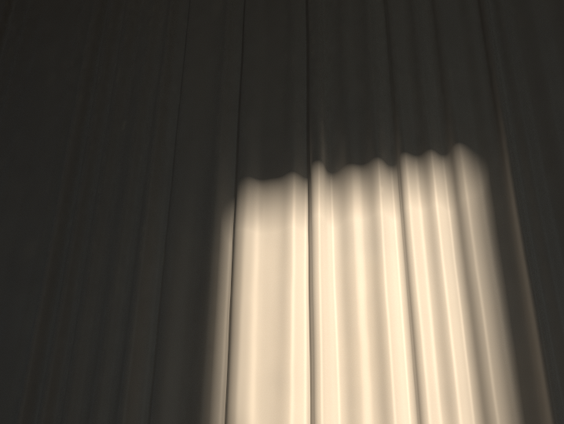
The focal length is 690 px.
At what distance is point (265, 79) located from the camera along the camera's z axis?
5.82 m

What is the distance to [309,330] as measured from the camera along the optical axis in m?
4.56

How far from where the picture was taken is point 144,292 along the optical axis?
507 cm

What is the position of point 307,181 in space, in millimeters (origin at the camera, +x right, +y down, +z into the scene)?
(193, -223, 5215)

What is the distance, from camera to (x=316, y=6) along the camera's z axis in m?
5.98

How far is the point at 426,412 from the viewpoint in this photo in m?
3.95

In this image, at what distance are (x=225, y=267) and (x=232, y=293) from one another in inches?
11.4

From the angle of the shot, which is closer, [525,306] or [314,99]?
[525,306]

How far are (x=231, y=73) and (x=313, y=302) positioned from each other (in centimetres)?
234

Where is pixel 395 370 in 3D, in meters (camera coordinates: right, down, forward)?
(0.70, 0.98, 4.17)

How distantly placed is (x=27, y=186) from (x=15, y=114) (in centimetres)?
88

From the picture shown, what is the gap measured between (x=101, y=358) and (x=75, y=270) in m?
0.84

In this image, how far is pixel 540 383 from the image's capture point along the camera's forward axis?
12.6 ft

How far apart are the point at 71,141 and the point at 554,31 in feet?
12.9

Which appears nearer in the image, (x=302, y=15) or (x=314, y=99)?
(x=314, y=99)

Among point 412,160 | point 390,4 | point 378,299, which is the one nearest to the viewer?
point 378,299

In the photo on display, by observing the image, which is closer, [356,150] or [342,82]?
[356,150]

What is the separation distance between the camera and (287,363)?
4.41 metres

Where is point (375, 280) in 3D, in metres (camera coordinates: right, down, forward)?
(0.62, 0.45, 4.54)

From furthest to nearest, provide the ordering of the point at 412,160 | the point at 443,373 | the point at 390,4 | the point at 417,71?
the point at 390,4 > the point at 417,71 > the point at 412,160 > the point at 443,373

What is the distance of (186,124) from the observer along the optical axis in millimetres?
5780

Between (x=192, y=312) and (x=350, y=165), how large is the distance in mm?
1562

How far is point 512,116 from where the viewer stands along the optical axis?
16.2 ft
